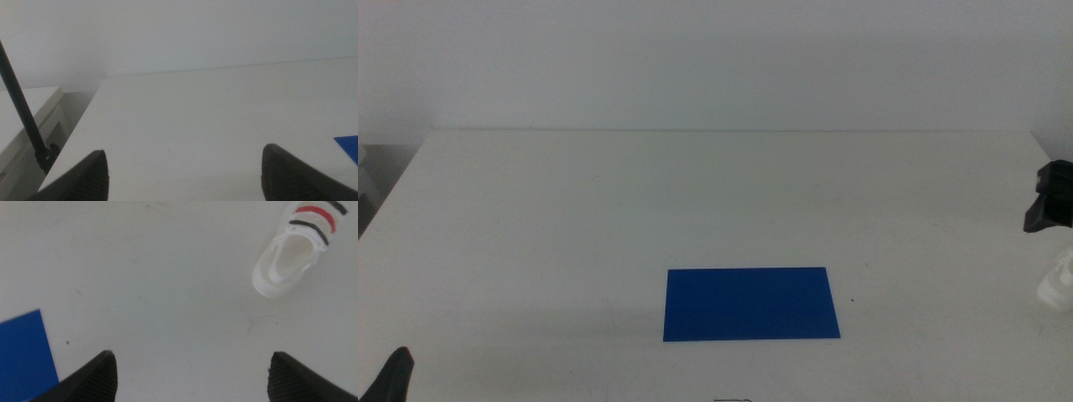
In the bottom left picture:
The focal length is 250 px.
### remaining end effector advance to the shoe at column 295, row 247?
Around 13.0 centimetres.

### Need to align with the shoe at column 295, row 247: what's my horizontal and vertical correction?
Right by 9.7 centimetres, up by 4.0 centimetres.

